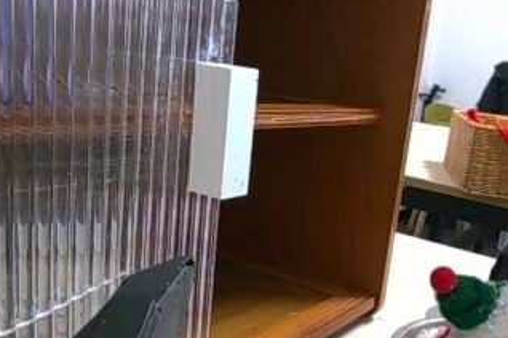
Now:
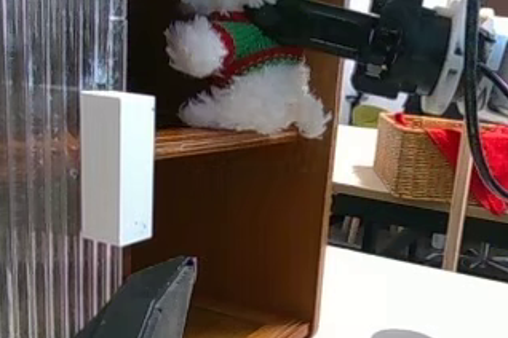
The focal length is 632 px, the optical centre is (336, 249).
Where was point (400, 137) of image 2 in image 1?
[472, 134]
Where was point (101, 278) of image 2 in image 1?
[201, 227]
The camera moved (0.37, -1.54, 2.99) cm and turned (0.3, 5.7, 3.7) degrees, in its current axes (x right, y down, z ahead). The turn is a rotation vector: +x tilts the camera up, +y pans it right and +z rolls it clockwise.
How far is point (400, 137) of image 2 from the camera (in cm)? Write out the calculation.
Same point in image 1: (472, 134)
Lens distortion: small
Corrected for the turn = (472, 134) rotated by (-0.3, -5.7, -3.7) degrees = (400, 133)
Disparity in y = 133 - 137 = -4 px, too small to triangulate
Estimated depth ~ 99.8 cm
